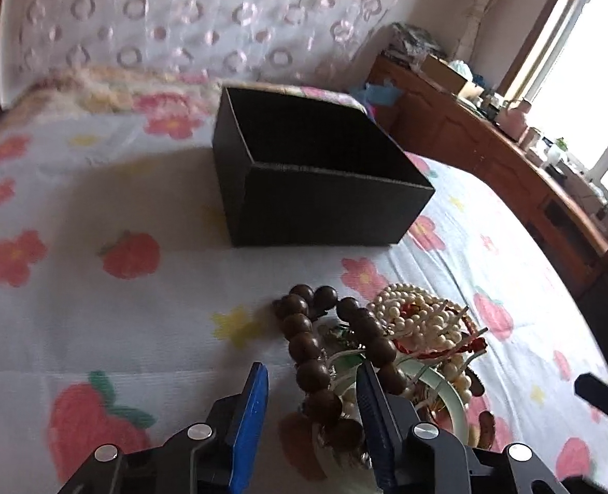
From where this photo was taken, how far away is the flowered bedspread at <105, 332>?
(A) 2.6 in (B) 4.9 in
B
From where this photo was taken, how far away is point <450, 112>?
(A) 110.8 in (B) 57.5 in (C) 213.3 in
B
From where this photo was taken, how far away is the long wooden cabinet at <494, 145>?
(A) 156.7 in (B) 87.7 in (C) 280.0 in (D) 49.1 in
D
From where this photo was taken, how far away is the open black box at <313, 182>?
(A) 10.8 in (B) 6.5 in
B
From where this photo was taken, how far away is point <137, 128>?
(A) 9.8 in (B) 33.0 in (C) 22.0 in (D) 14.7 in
A
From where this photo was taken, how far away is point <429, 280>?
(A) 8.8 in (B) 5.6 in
A
